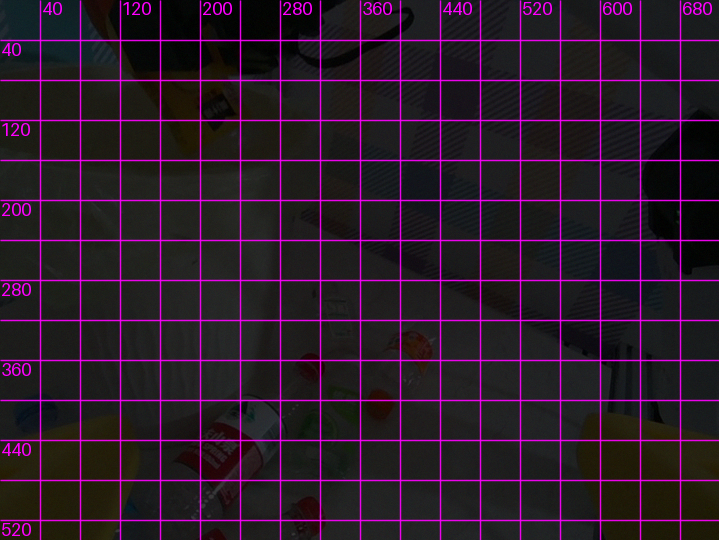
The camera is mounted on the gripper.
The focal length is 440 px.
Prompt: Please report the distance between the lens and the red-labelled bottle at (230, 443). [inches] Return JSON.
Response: {"value_in": 15.1}

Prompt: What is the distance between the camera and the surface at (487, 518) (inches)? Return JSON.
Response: {"value_in": 17.2}

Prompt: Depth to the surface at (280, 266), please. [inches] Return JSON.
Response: {"value_in": 16.1}

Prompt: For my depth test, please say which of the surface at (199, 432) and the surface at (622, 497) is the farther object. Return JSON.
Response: {"value": "surface at (199, 432)"}

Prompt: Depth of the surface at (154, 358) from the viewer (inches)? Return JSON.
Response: {"value_in": 14.0}

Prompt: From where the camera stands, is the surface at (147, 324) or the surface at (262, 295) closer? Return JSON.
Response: {"value": "surface at (147, 324)"}

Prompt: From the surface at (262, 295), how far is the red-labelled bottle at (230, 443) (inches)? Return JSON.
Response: {"value_in": 5.2}

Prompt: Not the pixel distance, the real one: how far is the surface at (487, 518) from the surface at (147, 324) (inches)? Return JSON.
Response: {"value_in": 14.6}

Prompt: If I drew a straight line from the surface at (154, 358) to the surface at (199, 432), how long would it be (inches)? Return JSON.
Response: {"value_in": 4.9}

